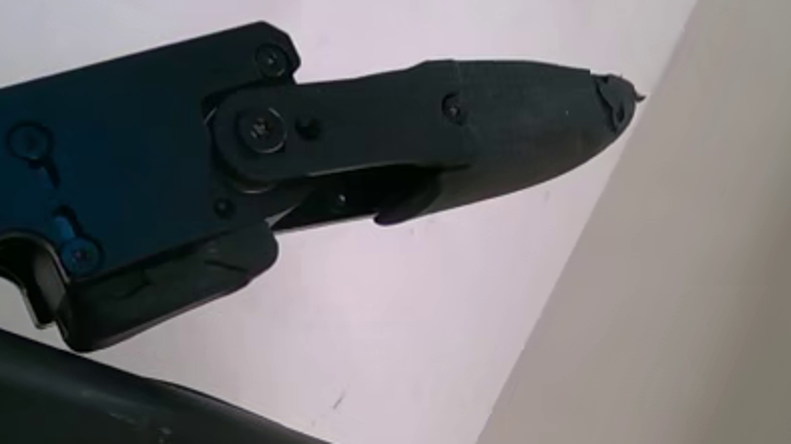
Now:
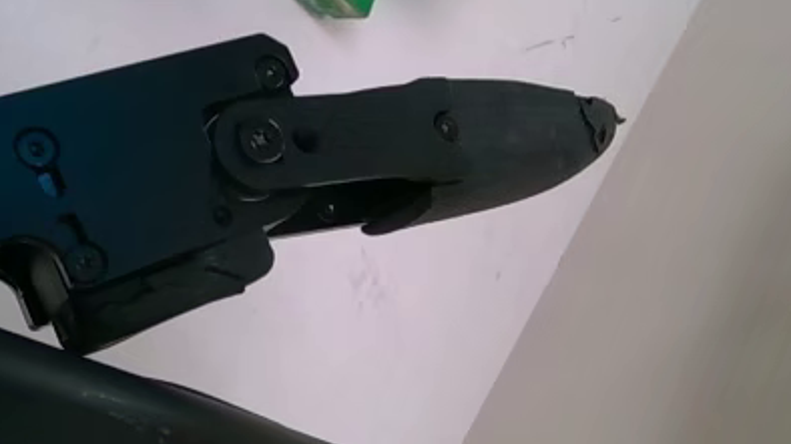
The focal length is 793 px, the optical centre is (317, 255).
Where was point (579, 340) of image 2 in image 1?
[625, 261]
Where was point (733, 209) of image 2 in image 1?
[786, 119]
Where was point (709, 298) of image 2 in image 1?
[761, 212]
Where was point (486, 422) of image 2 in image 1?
[532, 348]
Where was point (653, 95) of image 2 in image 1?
[699, 0]
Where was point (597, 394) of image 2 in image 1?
[645, 315]
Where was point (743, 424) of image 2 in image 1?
out of view
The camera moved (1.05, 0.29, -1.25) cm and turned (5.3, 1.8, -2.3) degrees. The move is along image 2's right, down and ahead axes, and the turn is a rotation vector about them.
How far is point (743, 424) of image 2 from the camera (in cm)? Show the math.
In image 1: out of view, so can't triangulate
Depth by eye ≈ 58.6 cm
